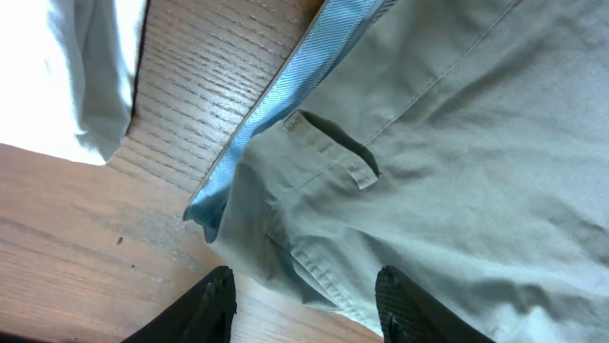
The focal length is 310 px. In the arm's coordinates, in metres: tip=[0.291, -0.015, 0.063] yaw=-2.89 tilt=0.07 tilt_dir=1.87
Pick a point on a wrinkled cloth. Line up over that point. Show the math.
Wrinkled cloth: pixel (70, 39)
Spot straight below the gripper: (305, 164)
Error right in the image ≈ -0.081 m
Error up in the image ≈ 0.062 m
Image right, in the arm's axes = (cos(yaw), sin(yaw)) = (cos(-2.89), sin(-2.89)) = (-0.969, -0.249)
Image up, in the arm's axes = (-sin(yaw), cos(yaw)) = (0.249, -0.969)
Move = error right × image right + error up × image up = -0.081 × (-0.969, -0.249) + 0.062 × (0.249, -0.969) = (0.094, -0.040) m
New position = tip + move = (0.291, -0.015) + (0.094, -0.040) = (0.385, -0.055) m
Length of the move = √(0.094² + (-0.040)²) = 0.102 m
Already lined up (within 0.02 m)? 0.102 ≥ 0.02, so no
